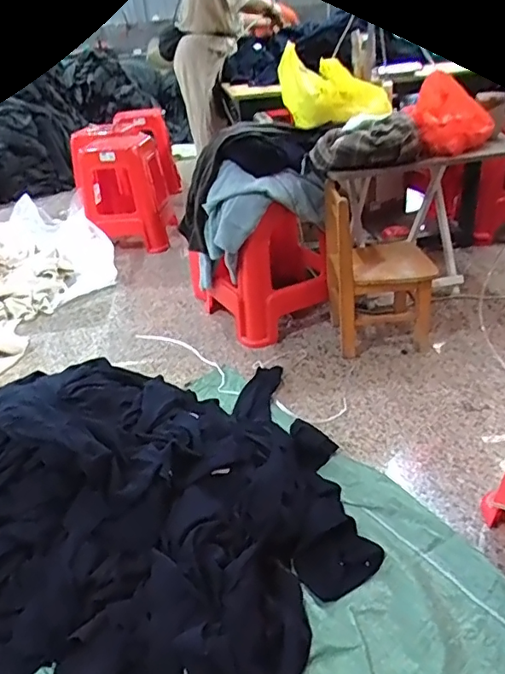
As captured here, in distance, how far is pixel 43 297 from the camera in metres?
2.16

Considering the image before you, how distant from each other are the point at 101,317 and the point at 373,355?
103.0cm

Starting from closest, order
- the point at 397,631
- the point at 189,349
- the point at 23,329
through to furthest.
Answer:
1. the point at 397,631
2. the point at 189,349
3. the point at 23,329

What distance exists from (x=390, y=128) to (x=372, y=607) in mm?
1144

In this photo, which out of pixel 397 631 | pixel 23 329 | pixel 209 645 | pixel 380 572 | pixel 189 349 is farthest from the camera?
pixel 23 329

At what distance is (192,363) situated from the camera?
171.7cm

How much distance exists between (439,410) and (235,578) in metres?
0.76

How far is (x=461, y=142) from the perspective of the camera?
58.05 inches

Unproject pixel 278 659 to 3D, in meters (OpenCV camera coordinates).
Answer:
(0.043, 0.528, 0.873)

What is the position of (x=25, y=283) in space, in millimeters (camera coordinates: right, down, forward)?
(-935, -219, 2196)

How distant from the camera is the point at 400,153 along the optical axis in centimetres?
145.0

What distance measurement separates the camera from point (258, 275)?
1.68 m

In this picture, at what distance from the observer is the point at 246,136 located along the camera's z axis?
1.50m

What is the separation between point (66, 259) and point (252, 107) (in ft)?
3.49

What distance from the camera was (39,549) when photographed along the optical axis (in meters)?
0.98

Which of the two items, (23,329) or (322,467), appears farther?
(23,329)

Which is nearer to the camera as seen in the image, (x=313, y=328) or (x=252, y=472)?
(x=252, y=472)

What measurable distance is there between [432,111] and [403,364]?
27.44 inches

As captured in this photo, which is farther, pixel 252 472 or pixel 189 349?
pixel 189 349

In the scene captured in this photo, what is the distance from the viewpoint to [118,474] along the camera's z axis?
0.99m

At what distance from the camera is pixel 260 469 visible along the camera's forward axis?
108.6cm

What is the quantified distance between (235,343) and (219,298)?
17.5 centimetres

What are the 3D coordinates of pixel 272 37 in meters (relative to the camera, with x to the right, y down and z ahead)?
(0.086, -1.279, 2.284)
